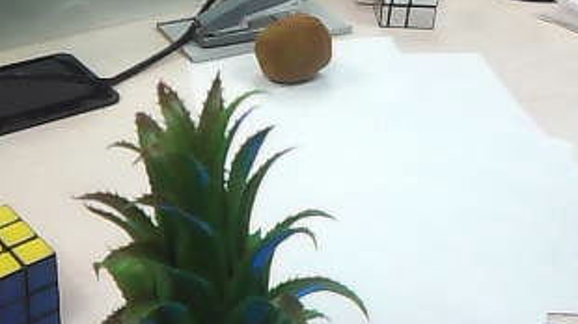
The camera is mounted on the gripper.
Seen from the camera, of the spiky green crown at (207, 323) and the small brown kiwi at (295, 45) the further one is the small brown kiwi.
From the image, the width of the small brown kiwi at (295, 45) is estimated at 0.07 metres.
